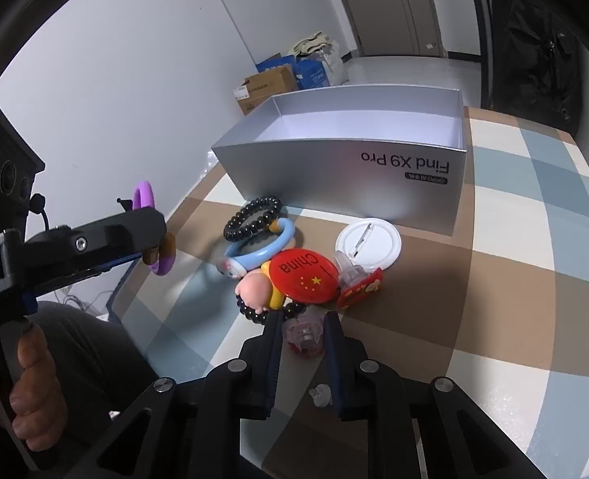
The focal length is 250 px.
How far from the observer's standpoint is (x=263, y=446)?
0.094 meters

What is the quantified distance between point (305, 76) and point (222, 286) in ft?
4.160

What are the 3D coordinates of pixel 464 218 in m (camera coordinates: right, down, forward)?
(0.113, -0.016, 0.136)

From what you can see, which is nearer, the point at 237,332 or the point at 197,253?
the point at 237,332

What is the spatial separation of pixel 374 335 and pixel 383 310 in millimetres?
14

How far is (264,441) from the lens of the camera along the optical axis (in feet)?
0.315

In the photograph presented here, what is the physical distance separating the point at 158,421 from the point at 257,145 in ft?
0.523

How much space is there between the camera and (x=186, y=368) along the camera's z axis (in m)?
0.139

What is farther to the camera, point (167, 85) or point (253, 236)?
point (167, 85)

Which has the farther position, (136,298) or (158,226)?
(136,298)

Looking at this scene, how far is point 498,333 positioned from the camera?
8.7 centimetres

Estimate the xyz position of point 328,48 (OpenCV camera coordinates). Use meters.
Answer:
(0.189, -1.152, 1.143)

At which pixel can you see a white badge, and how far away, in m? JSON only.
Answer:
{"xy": [367, 242], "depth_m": 0.150}

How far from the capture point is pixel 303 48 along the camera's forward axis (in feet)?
3.598

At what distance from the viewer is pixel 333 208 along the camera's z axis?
174 mm

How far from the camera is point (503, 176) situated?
142 mm

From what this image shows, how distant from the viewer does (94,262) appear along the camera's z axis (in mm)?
76

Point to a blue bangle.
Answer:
(265, 246)

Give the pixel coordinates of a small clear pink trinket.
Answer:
[303, 334]

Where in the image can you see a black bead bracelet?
[253, 216]

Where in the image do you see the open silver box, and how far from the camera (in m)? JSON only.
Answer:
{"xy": [361, 152], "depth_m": 0.122}

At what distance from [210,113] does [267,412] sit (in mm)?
1209

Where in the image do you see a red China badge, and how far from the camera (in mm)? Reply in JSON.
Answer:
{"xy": [303, 276], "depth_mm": 135}
